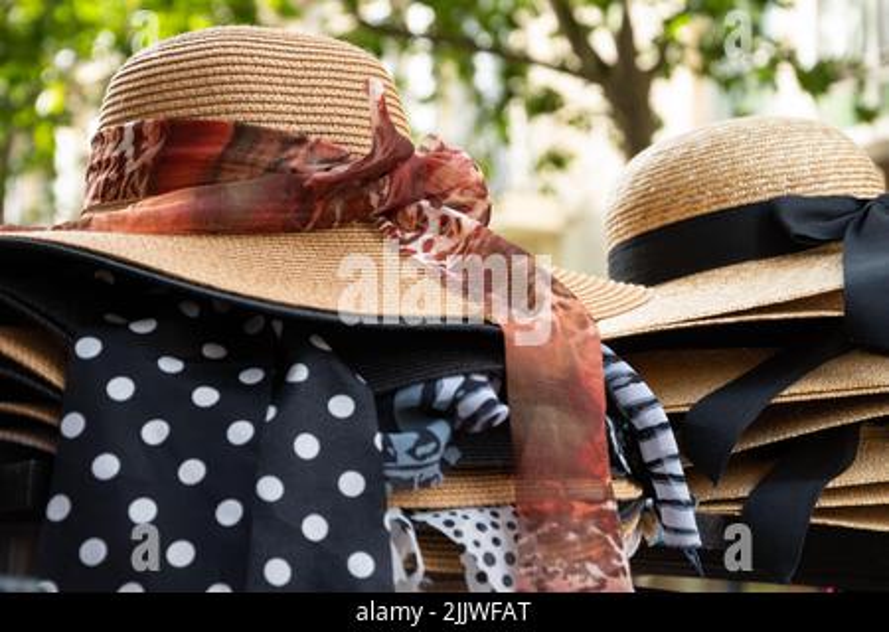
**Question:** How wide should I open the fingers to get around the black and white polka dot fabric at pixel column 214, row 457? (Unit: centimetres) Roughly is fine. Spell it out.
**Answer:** seventeen centimetres

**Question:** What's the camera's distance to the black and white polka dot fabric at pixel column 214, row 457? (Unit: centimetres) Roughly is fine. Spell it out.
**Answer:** ninety-eight centimetres

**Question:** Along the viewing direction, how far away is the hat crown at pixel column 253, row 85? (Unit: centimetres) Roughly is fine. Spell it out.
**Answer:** one hundred ten centimetres

